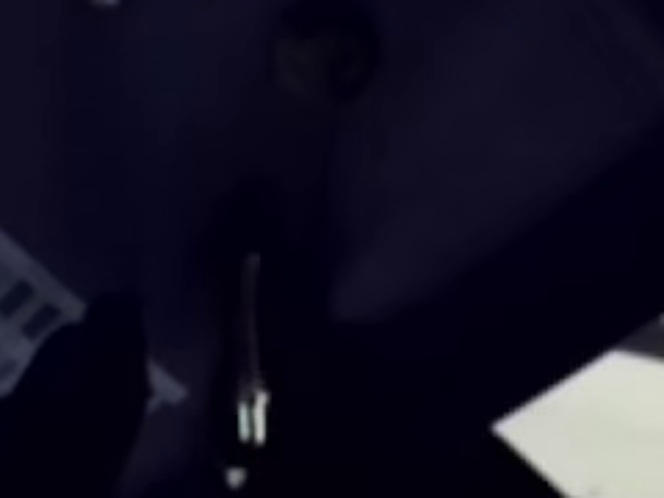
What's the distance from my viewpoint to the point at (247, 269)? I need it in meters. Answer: 0.176 m
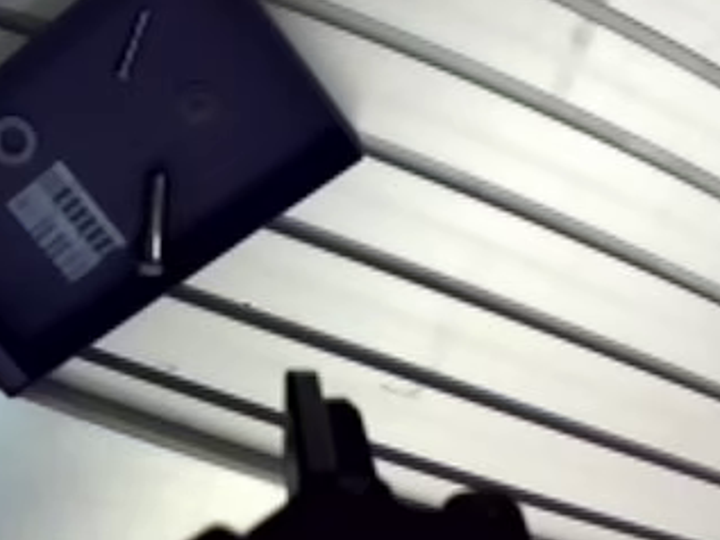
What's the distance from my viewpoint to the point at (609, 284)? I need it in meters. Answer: 0.431 m
